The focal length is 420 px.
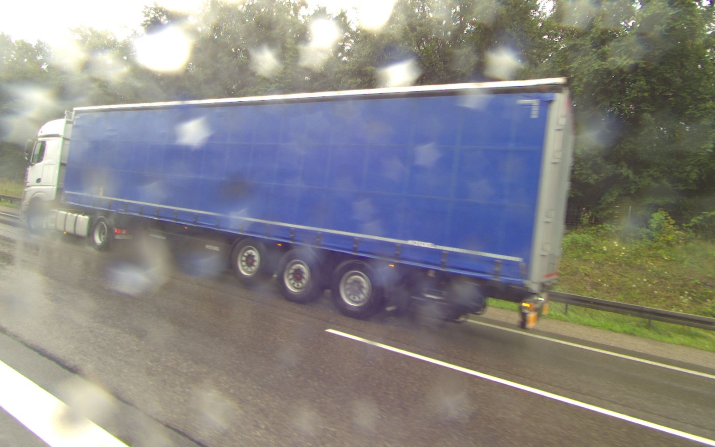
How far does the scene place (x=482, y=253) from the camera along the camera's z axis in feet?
20.3

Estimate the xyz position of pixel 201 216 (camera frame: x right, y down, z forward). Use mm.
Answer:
(-3545, -159, 9302)

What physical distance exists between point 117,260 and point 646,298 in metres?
15.1

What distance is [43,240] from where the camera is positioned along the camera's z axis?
12.0 metres

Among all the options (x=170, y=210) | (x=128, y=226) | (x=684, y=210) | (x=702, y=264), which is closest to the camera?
(x=170, y=210)

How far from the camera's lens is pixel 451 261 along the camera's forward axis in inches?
254

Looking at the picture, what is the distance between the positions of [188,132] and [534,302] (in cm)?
818

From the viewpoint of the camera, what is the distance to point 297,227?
7909 mm

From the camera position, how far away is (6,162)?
164ft

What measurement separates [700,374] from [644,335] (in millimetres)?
4595

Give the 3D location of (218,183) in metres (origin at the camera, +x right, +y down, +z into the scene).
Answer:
(-3.08, -0.86, 9.12)

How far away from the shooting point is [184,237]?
915 cm

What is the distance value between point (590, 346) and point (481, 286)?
309 centimetres

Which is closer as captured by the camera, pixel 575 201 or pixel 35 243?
pixel 575 201

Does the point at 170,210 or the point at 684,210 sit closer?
the point at 170,210

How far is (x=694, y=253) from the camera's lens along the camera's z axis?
13.7m

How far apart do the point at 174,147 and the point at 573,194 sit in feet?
28.2

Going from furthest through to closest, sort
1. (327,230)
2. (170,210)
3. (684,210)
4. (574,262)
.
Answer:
(684,210) → (170,210) → (327,230) → (574,262)

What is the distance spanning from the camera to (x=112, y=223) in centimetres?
1089

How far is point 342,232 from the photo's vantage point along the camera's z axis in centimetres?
741

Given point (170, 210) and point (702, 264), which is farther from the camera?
point (702, 264)

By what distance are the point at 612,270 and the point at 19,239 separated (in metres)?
18.0

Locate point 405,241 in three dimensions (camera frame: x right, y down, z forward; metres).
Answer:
(0.77, 0.28, 6.81)
